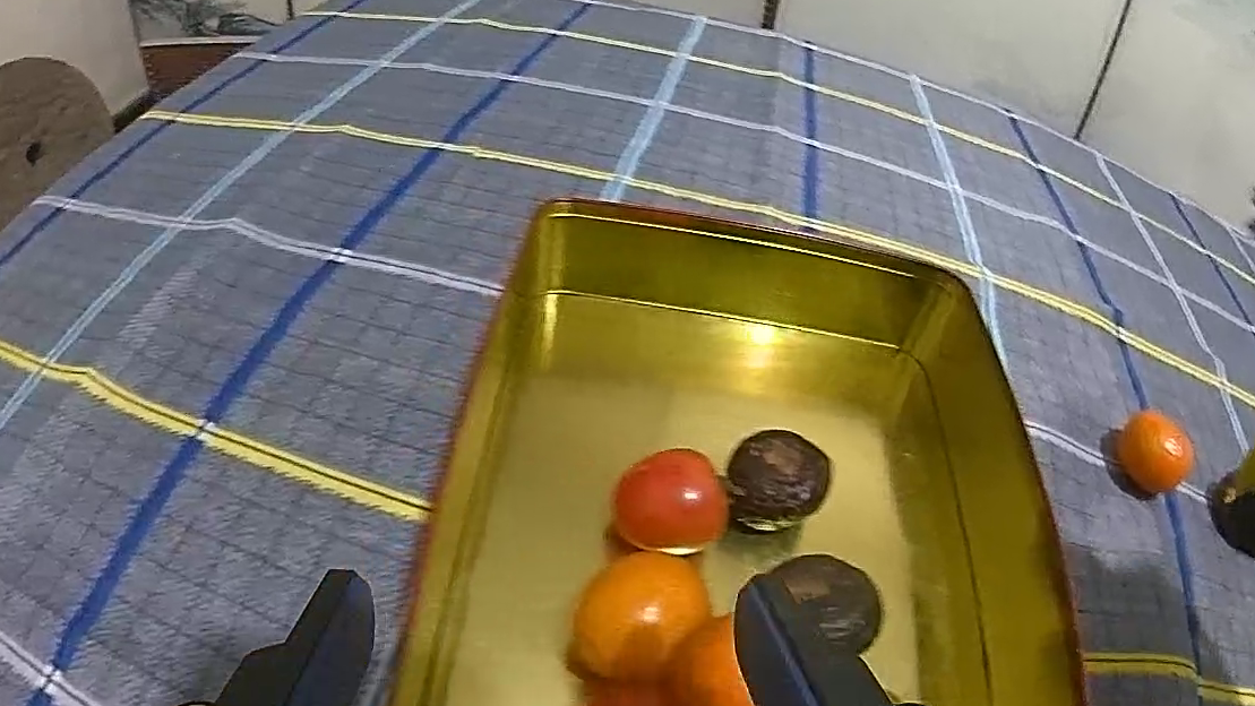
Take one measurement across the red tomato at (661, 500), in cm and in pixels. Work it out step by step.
Actual size ≈ 3.3 cm
Edges: (613, 500), (727, 500)
Size in pixels = 727 - 613 = 114 px
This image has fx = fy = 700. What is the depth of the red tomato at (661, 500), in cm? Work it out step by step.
Distance = focal length · actual size / size in pixels = 700 · 3.3 / 114 = 20.3 cm
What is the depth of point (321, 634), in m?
0.091
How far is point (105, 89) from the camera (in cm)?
134.5
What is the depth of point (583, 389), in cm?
25.5
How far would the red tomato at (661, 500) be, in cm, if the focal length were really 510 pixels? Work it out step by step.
Distance = focal length · actual size / size in pixels = 510 · 3.3 / 114 = 14.8 cm
